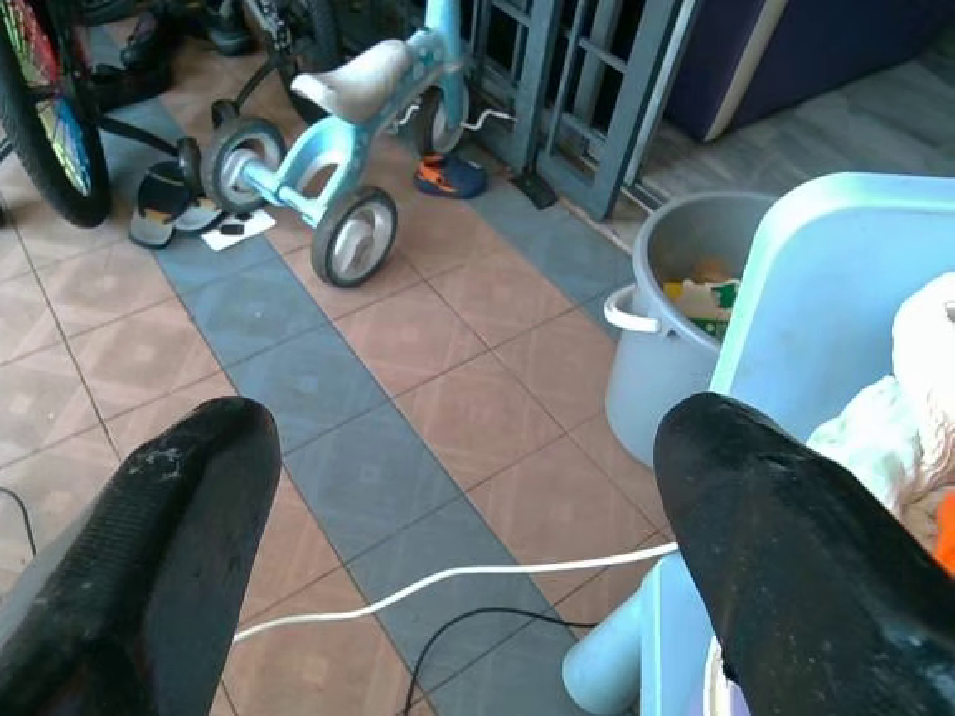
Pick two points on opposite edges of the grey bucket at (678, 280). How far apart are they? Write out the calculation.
Real size ≈ 35.6 cm
Endpoints: (621, 441), (710, 193)
Apparent size = √((710 − 621)² + (441 − 193)²) = 263 px
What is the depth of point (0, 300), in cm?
110.3
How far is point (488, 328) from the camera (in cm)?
110.9
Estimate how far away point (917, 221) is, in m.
0.310
